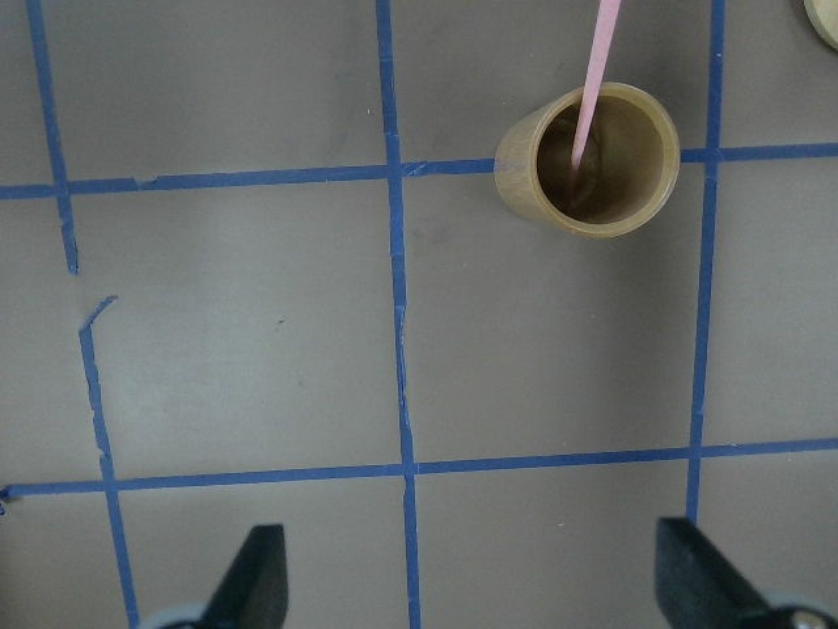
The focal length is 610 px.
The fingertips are 31.9 cm off the tabletop.
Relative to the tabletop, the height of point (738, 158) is 0.0 cm.
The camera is 46.3 cm above the tabletop.
